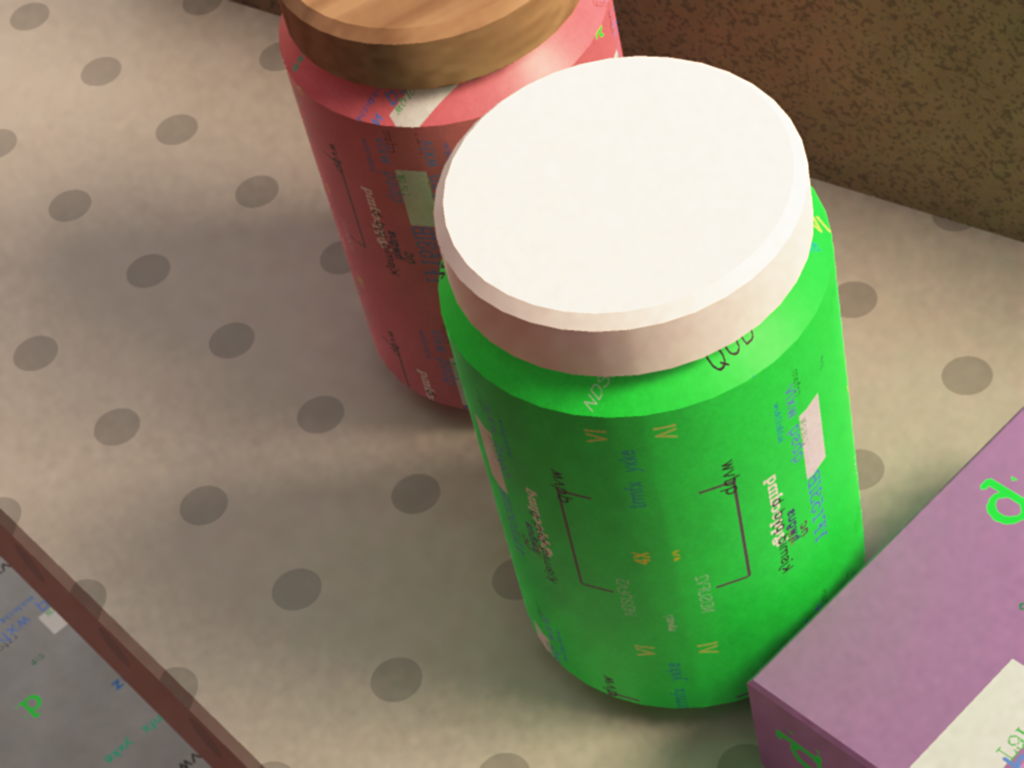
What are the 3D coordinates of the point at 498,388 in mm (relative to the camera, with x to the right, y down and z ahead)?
(-2, 1, 416)

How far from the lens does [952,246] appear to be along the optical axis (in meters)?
0.542

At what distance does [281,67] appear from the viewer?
2.014 feet

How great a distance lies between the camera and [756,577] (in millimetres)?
446

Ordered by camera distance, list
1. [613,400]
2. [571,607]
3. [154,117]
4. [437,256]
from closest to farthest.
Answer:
[613,400]
[571,607]
[437,256]
[154,117]

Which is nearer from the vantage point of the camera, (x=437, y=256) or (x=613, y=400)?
(x=613, y=400)

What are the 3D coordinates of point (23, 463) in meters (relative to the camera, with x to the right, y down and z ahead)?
(-0.105, 0.017, 0.547)

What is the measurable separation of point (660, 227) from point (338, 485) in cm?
14.4

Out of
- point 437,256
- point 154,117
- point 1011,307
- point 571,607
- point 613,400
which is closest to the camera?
point 613,400

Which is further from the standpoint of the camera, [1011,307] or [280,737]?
[1011,307]

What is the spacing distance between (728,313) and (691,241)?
0.013 m

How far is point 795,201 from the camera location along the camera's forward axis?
15.94 inches

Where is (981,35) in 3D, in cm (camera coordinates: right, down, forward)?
(9.2, -6.8, 50.0)

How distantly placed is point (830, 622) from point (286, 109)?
0.708 ft

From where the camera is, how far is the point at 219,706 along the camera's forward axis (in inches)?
19.61

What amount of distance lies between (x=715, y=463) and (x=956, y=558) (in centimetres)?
6.2

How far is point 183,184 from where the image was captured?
0.594 metres

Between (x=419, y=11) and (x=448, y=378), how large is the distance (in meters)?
0.094

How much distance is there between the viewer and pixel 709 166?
1.351ft

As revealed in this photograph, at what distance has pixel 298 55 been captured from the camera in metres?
0.477

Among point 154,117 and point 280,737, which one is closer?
point 280,737

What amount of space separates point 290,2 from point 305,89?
19 mm

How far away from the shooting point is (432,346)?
51.5 cm
